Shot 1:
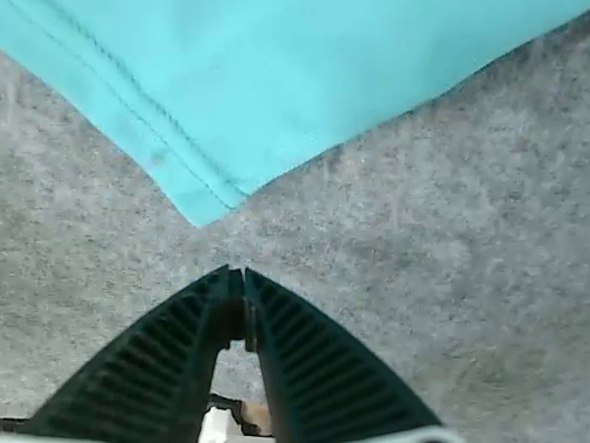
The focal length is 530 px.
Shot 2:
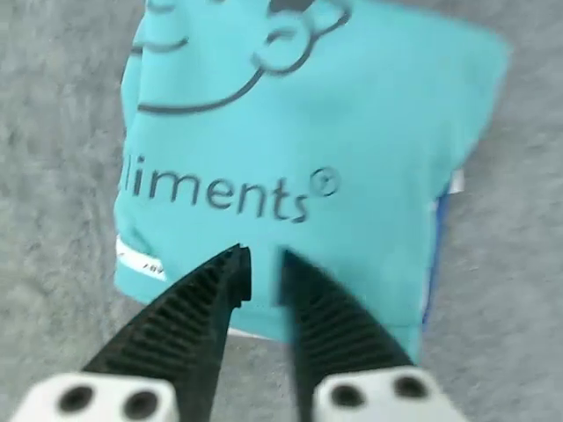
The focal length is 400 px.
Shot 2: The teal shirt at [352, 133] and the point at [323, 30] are 0.048 metres apart.
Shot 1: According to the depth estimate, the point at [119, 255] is 0.211 metres from the camera.
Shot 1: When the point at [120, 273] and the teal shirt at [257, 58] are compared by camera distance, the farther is the point at [120, 273].
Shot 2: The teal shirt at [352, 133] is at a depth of 0.183 metres.
